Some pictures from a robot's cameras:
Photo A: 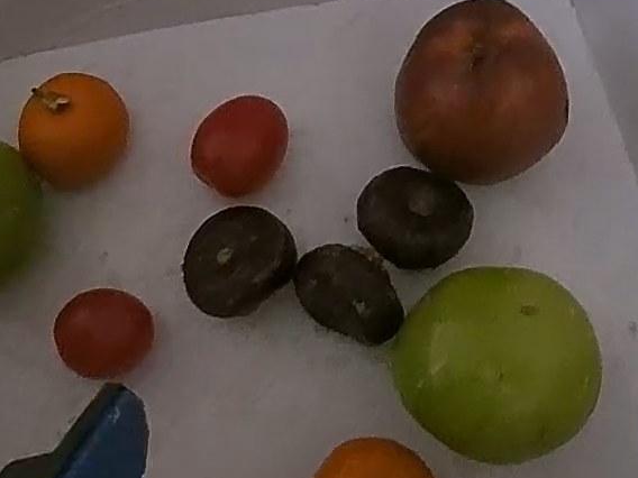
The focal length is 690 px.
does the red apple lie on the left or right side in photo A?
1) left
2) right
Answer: 2
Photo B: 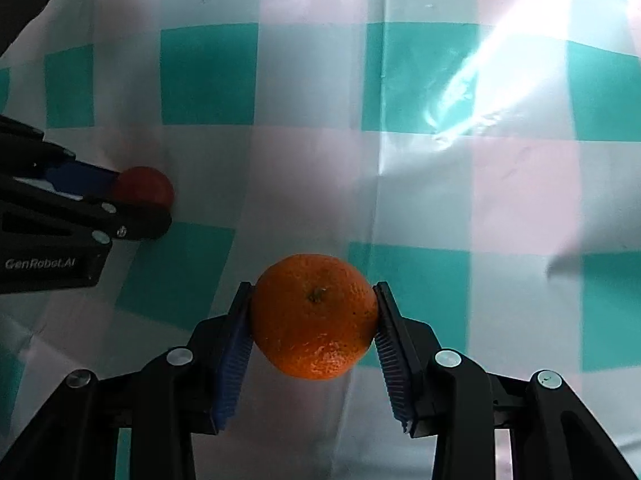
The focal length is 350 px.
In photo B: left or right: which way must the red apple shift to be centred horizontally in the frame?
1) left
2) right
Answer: 2
